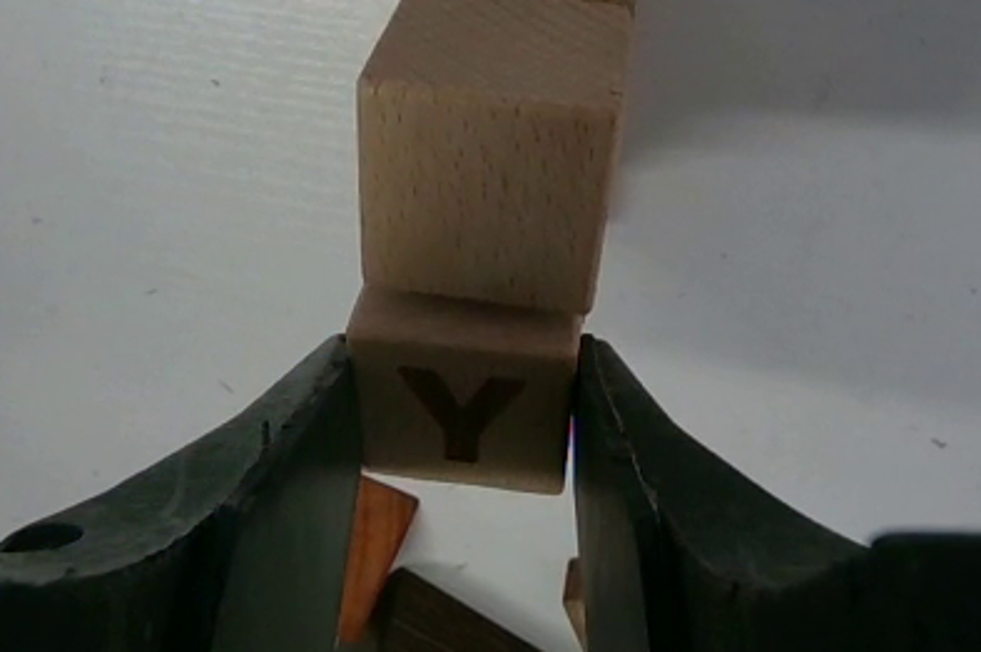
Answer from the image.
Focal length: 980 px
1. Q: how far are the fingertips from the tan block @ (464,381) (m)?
Distance is 0.019 meters.
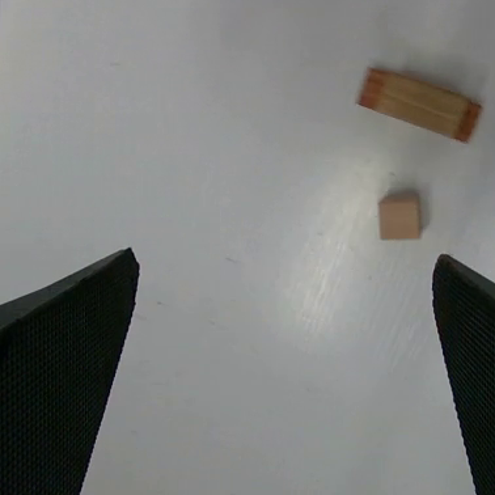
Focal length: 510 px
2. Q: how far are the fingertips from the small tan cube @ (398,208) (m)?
Distance is 0.253 meters.
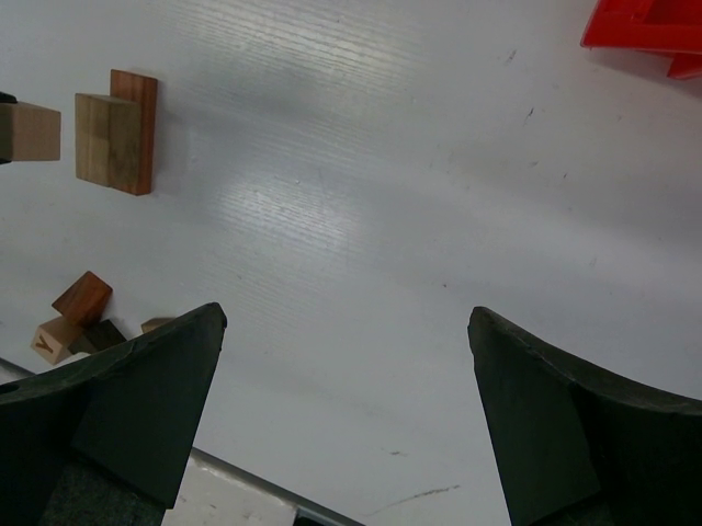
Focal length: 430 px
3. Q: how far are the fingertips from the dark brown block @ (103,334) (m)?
Distance is 0.334 meters.
